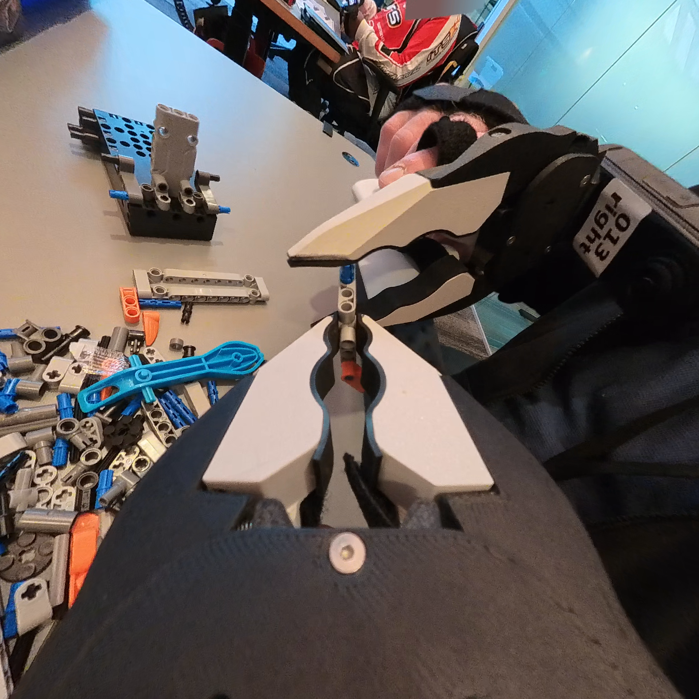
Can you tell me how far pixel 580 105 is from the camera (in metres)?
2.111

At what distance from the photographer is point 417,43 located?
136.9 cm

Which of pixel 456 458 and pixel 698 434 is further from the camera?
pixel 698 434

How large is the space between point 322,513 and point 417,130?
0.229 metres

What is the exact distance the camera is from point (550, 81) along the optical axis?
2.306 metres

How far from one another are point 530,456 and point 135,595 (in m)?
0.080

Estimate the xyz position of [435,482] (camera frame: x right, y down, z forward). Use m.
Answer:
(0.019, 0.029, 0.064)

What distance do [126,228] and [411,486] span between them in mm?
255

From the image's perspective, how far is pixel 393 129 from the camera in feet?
0.566

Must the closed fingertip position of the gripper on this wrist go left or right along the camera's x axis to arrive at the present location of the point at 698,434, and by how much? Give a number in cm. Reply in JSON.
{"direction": "right", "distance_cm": 22.8}

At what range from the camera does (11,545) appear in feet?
0.368

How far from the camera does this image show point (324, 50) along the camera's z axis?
3.853 feet

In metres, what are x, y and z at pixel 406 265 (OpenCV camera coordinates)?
(0.036, -0.053, 0.185)

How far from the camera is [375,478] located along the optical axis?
7.2 centimetres

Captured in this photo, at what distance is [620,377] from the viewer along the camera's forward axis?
0.746 feet

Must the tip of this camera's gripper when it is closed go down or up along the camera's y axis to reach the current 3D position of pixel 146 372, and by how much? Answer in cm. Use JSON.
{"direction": "down", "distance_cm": 2.8}

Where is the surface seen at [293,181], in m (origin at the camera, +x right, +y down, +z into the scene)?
(-0.070, -0.212, 0.369)

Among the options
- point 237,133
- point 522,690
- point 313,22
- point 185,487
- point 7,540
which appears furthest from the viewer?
point 313,22

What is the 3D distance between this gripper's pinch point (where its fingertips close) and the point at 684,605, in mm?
252

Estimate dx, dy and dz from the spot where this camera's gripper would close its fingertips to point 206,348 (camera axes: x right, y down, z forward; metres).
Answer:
(-0.096, 0.015, 0.045)

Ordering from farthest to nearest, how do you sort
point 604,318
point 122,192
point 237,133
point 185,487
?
1. point 237,133
2. point 604,318
3. point 122,192
4. point 185,487

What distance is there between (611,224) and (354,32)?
1991 millimetres

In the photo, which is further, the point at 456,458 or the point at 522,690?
the point at 456,458

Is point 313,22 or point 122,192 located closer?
point 122,192

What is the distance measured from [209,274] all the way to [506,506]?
0.748 feet

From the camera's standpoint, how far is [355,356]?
0.130 m

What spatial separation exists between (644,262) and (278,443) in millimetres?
171
